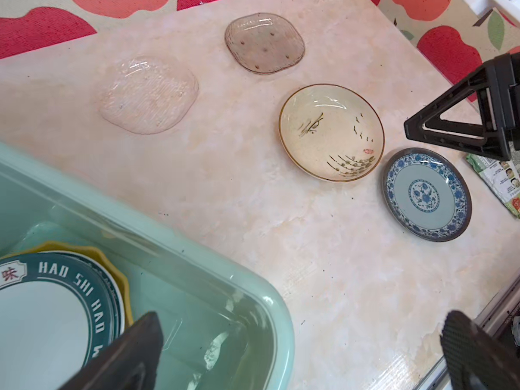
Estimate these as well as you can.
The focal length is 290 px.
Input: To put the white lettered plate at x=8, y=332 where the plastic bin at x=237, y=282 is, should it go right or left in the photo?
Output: right
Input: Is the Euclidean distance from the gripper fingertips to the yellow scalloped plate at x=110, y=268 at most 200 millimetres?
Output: no
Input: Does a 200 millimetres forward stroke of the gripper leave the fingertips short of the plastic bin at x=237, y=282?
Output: no
